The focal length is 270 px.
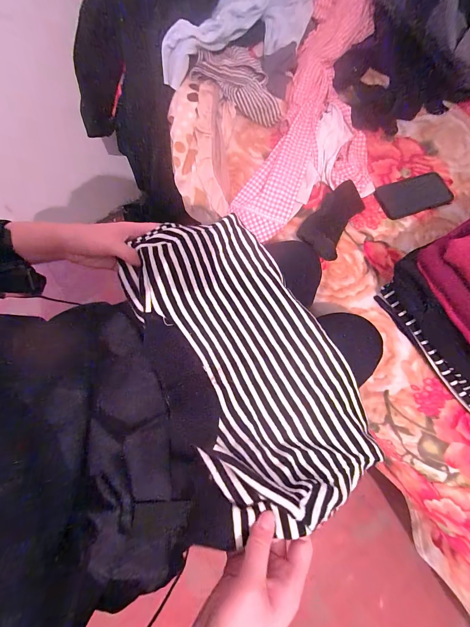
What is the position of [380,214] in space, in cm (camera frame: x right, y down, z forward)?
(29.8, -20.5, 52.8)

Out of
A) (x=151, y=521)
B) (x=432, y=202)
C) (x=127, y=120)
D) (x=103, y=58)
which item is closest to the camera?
(x=151, y=521)

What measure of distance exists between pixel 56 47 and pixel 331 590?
165.6cm

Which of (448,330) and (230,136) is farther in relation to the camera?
(230,136)

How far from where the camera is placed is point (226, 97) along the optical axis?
0.550 m

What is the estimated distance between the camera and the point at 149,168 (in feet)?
2.788

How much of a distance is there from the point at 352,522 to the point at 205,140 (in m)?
1.197

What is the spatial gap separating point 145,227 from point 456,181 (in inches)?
26.89

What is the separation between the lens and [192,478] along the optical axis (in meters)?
0.336

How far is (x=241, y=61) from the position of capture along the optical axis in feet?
1.792

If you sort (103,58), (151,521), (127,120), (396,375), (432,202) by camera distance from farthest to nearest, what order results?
(127,120) > (103,58) > (432,202) > (396,375) > (151,521)

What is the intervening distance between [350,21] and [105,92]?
661 mm

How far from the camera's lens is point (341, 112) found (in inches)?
20.78

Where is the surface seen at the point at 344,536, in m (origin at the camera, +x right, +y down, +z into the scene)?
(0.354, 0.717, 0.894)

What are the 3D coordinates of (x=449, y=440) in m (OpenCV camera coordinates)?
(0.353, 0.206, 0.441)

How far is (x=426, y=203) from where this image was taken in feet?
1.771

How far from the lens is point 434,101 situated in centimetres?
61.9

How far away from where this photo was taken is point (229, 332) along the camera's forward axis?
377 mm

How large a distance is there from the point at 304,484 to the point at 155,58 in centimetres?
79.1

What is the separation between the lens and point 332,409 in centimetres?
33.9

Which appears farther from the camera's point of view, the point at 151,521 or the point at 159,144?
the point at 159,144

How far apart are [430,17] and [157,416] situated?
947 millimetres

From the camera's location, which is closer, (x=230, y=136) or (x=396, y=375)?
(x=396, y=375)
